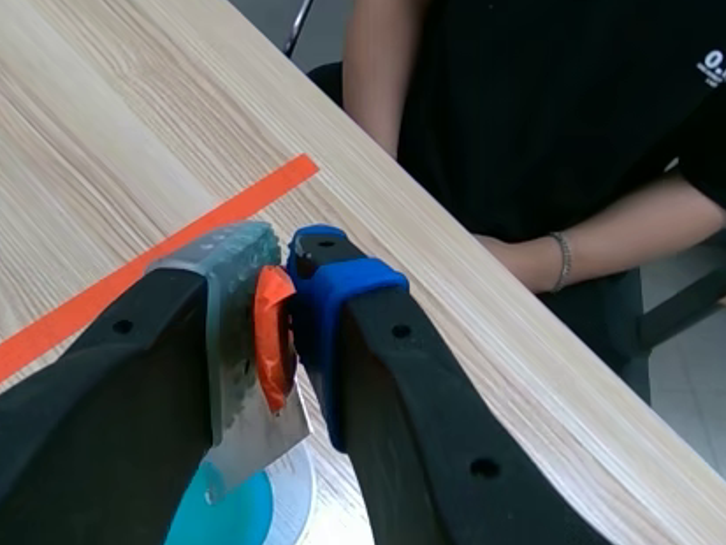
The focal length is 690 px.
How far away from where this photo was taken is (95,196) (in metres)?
0.469

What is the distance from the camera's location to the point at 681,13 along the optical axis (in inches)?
23.13

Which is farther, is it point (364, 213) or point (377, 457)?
point (364, 213)

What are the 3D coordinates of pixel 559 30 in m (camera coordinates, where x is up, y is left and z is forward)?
(0.225, -0.183, 0.630)

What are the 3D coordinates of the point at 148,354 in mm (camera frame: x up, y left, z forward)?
(-10, 27, 86)

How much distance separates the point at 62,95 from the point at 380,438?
1.609ft

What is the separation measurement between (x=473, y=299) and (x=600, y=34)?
281mm

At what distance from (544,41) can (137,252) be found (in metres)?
0.422

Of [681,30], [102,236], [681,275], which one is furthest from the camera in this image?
[681,275]

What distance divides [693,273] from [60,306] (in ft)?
5.664

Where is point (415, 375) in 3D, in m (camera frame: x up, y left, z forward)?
(-0.012, -0.006, 0.081)

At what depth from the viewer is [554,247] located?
74.5cm

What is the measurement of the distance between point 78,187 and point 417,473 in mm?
453

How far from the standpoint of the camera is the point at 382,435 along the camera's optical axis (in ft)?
0.283

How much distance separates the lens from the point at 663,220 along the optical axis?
2.444 ft

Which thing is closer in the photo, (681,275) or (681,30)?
(681,30)

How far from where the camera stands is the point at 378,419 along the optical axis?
0.285 feet

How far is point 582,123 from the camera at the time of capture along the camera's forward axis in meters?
0.670

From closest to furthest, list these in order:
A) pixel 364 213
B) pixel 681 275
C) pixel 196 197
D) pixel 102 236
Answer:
pixel 102 236
pixel 196 197
pixel 364 213
pixel 681 275

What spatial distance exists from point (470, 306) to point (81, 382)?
0.478 metres

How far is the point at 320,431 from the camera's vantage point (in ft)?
1.470

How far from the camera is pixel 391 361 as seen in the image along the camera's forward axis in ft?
0.275
